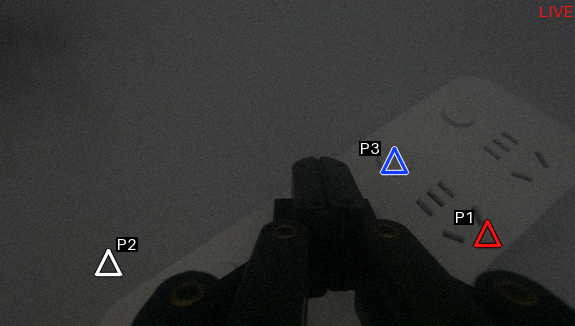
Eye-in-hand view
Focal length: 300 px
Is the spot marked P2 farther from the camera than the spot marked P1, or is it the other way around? the spot marked P2
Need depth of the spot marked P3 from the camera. approximately 12.6 cm
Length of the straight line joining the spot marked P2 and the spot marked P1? approximately 16.3 cm
